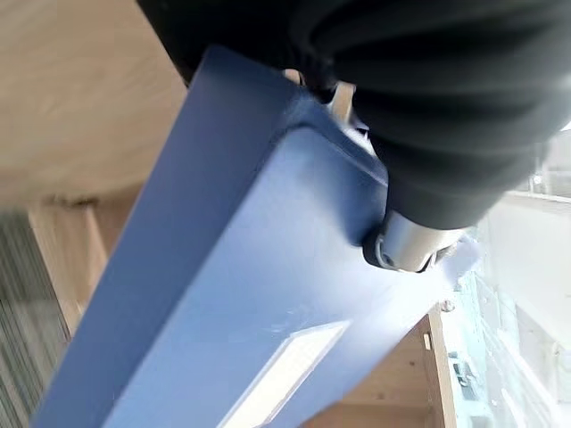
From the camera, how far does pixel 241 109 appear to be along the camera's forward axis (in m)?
0.069

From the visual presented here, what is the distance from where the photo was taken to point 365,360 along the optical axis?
247 mm

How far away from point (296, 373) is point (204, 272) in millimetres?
110

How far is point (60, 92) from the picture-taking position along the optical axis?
0.273m

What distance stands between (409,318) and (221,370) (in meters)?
0.193

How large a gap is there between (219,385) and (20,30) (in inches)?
11.32

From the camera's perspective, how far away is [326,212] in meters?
0.088

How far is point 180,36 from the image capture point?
68mm

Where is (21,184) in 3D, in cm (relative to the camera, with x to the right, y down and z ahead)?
(-44.3, -7.3, 45.9)

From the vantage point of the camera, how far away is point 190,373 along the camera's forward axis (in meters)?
0.096

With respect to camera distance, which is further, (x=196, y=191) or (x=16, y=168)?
(x=16, y=168)

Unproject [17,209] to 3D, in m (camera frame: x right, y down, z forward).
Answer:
(-0.567, -0.038, 0.578)

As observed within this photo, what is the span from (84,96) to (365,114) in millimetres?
336

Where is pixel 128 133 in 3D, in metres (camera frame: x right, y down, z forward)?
(-0.209, -0.121, 0.358)

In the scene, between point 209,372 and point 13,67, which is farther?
point 13,67

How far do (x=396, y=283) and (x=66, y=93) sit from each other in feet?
1.133

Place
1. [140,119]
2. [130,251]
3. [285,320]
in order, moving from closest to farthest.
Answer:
[130,251], [285,320], [140,119]

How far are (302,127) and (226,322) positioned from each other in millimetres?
64

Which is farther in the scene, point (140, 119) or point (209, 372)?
point (140, 119)

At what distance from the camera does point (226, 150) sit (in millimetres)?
71

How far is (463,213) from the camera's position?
0.071 m

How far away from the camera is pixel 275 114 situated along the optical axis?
0.065 meters

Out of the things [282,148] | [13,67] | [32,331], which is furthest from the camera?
[32,331]
